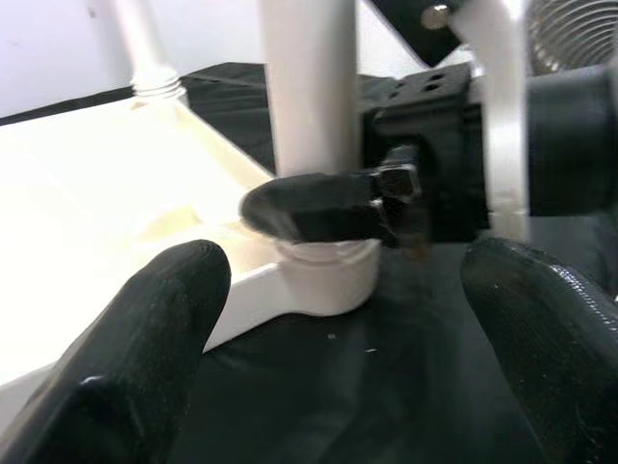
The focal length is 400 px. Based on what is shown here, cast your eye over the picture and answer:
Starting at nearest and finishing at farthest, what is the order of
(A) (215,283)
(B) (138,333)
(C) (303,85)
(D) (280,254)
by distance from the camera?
1. (B) (138,333)
2. (A) (215,283)
3. (C) (303,85)
4. (D) (280,254)

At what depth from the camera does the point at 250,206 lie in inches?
5.67

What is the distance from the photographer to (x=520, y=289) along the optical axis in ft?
0.246

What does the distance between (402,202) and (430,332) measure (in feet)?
0.399

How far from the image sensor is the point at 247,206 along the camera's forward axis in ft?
0.477

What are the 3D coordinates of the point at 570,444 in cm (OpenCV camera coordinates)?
(4.1, 3.4, 6.2)

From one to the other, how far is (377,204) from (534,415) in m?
0.063

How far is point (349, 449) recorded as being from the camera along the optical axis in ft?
0.557

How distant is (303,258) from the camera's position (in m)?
0.190

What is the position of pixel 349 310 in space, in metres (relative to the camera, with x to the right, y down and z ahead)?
(0.021, 0.046, 0.223)

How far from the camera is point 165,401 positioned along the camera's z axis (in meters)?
0.065

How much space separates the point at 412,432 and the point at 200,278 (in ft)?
0.456

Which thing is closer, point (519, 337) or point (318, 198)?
point (519, 337)

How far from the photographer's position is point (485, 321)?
0.296 ft

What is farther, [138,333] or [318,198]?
[318,198]

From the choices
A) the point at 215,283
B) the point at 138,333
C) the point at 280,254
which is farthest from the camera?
the point at 280,254

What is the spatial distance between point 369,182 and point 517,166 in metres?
0.040

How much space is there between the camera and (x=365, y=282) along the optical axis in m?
0.210

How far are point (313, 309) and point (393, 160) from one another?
0.396 ft

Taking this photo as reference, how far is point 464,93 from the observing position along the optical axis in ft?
0.386

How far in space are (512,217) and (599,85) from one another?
44 mm

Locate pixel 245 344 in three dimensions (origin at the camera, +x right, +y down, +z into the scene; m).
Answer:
(-0.036, 0.062, 0.213)

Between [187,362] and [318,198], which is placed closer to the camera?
[187,362]
